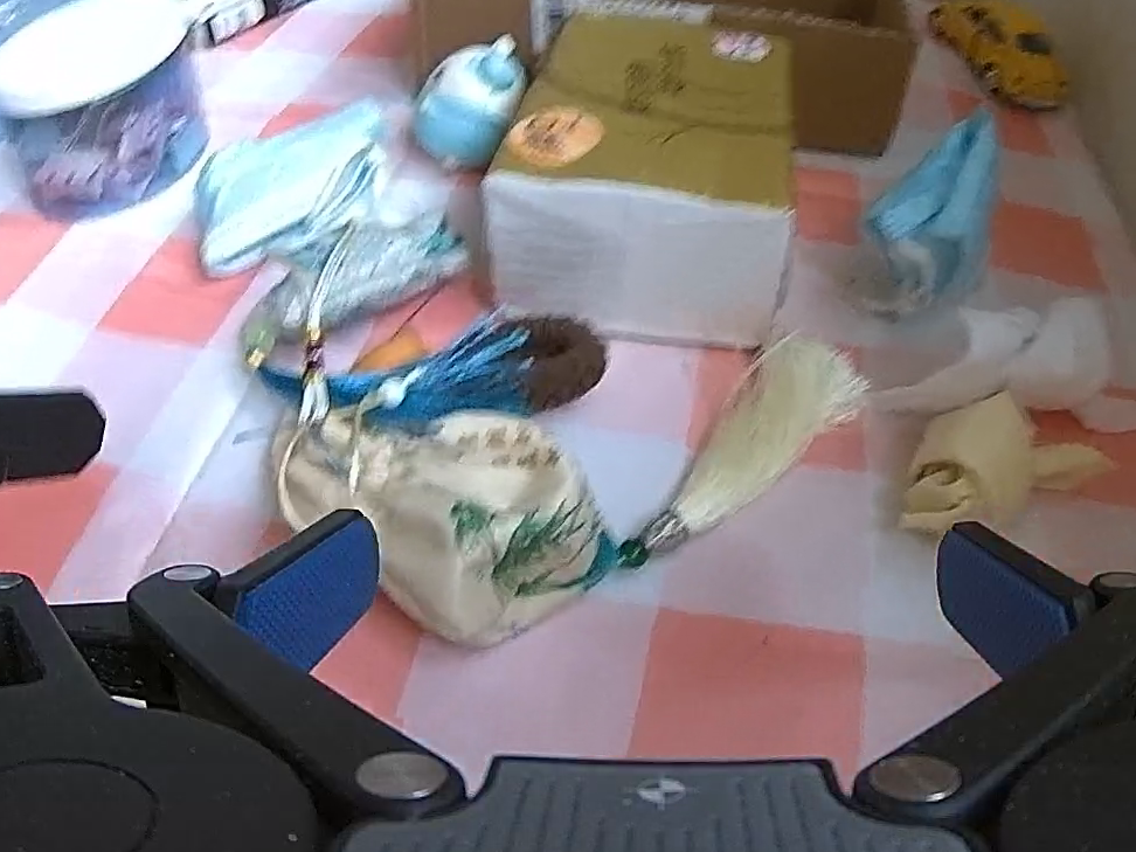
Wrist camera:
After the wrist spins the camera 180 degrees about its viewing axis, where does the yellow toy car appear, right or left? left
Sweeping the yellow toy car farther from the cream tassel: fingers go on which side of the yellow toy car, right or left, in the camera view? left
